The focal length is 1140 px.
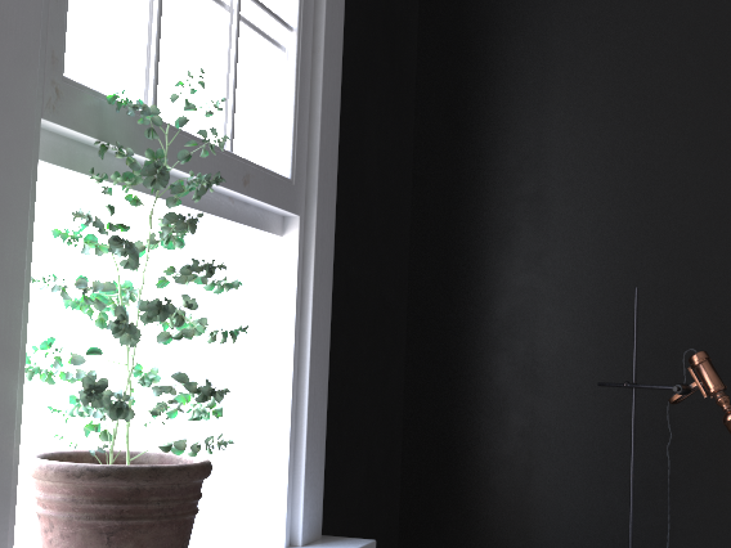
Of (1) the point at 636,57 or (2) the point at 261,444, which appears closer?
(2) the point at 261,444

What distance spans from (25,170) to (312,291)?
1.51 meters

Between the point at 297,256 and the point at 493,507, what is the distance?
1886 mm

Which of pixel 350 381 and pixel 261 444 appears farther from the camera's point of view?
pixel 350 381

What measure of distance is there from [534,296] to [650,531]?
42.2 inches

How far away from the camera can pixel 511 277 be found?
4.88 m

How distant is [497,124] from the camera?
4.96 meters

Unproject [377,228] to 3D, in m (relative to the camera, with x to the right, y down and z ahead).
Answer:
(0.05, -0.18, 4.57)

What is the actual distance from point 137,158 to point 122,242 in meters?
0.44

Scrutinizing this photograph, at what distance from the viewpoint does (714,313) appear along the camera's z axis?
15.1ft

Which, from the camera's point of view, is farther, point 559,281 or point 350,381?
point 559,281

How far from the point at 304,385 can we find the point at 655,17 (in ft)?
7.88

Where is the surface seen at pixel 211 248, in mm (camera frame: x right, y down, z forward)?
(-487, -79, 3619)

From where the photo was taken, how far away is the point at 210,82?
2.90m

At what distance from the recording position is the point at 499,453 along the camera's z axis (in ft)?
15.9

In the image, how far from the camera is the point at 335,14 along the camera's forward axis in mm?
3627

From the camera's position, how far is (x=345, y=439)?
423 centimetres

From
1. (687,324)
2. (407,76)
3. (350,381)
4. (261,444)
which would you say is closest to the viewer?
(261,444)

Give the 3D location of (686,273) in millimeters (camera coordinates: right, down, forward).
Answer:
(1317, -3, 4666)

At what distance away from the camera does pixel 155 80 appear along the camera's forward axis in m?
2.60

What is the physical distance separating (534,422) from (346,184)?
137 cm

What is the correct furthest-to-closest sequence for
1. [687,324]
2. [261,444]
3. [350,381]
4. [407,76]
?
[407,76]
[687,324]
[350,381]
[261,444]

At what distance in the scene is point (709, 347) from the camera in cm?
461
